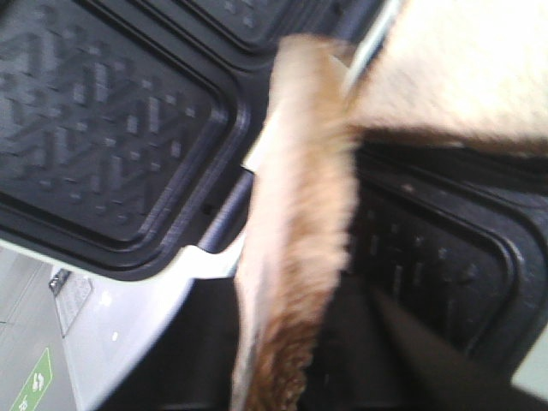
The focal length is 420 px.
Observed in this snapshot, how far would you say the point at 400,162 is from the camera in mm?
183

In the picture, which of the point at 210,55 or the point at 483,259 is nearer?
the point at 483,259

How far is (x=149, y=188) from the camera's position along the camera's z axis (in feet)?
0.726

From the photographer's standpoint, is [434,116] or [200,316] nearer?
[200,316]

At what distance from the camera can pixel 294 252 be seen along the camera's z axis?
0.109m

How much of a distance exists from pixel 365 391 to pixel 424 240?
9.9 centimetres

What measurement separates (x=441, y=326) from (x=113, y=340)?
13.51 inches

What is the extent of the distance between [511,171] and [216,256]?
157 millimetres

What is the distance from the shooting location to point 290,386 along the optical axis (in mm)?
89

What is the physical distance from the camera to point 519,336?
126mm

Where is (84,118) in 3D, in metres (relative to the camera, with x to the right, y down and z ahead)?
(-0.089, -0.037, 0.202)

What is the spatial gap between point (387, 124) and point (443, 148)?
0.110 feet

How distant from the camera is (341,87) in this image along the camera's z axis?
0.463 ft

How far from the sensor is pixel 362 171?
19.5cm

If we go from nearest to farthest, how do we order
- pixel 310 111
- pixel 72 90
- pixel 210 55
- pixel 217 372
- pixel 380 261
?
pixel 217 372
pixel 310 111
pixel 380 261
pixel 72 90
pixel 210 55

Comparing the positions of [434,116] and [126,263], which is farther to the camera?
[126,263]

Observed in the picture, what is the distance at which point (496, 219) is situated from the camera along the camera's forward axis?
143 millimetres

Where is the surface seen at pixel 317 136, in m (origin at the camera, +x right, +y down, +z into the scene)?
(0.014, -0.018, 0.128)

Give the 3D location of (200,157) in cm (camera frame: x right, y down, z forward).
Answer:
(-3.8, -2.1, 22.8)

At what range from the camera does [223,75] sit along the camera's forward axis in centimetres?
22.6

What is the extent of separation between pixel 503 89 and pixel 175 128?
0.491 ft

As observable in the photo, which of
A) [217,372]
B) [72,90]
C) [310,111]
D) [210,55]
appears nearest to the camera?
[217,372]

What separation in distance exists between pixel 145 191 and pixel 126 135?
0.030 meters
